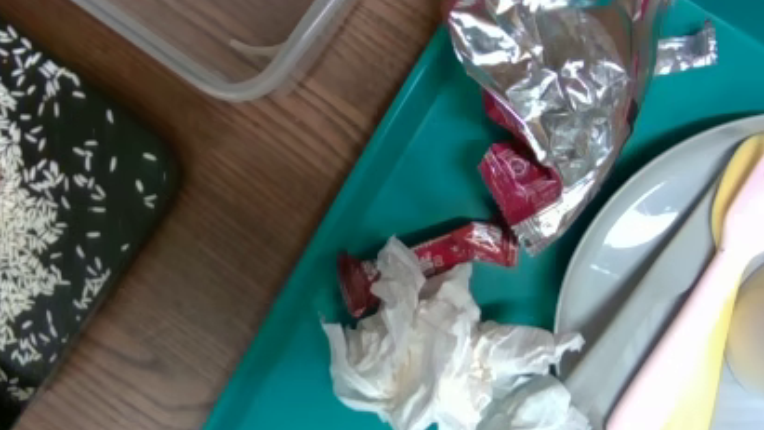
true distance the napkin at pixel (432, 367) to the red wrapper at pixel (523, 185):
83 millimetres
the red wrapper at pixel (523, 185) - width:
22 millimetres
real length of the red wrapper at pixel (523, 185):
31 millimetres
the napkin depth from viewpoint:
251 millimetres
